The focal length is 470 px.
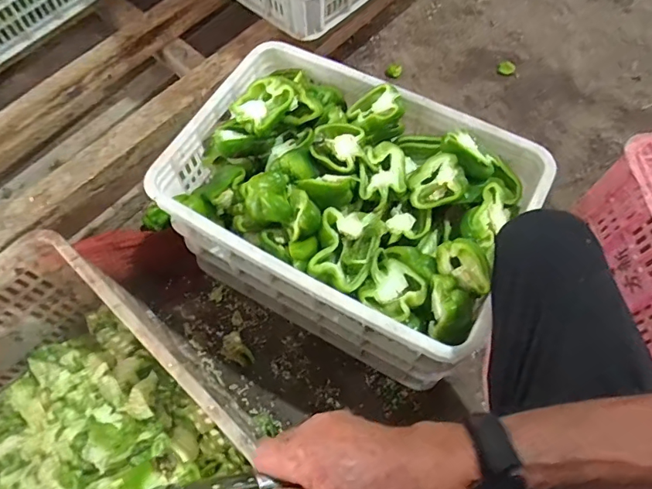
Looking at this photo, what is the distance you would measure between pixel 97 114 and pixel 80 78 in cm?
12.6

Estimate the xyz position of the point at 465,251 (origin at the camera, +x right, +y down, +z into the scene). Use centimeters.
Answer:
(17.1, 0.8, 58.6)

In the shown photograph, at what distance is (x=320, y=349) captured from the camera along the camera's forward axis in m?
0.843

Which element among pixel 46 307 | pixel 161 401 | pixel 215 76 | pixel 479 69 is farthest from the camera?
pixel 479 69

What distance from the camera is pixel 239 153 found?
688 millimetres

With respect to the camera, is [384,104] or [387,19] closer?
[384,104]

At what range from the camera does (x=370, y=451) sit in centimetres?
33.9

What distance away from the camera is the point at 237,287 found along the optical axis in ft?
2.829

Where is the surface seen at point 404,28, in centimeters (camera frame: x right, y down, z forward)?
(19.6, -54.0, 118.5)

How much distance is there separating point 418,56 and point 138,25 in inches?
24.44

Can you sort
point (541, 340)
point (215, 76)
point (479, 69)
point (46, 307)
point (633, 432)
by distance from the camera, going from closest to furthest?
1. point (633, 432)
2. point (541, 340)
3. point (46, 307)
4. point (215, 76)
5. point (479, 69)

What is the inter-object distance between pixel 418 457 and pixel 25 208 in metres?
0.780

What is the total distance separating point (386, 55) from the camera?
1143mm

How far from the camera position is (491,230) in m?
0.641

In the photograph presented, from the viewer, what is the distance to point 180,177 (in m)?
0.748

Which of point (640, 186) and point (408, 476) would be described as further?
point (640, 186)

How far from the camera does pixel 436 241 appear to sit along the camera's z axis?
704 mm

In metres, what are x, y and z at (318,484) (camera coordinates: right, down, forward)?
(-0.006, 0.171, 0.337)

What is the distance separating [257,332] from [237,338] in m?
0.037

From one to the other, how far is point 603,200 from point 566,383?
0.465m

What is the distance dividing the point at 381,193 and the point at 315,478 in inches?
16.39

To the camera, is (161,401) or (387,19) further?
(387,19)

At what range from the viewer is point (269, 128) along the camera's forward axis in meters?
0.700
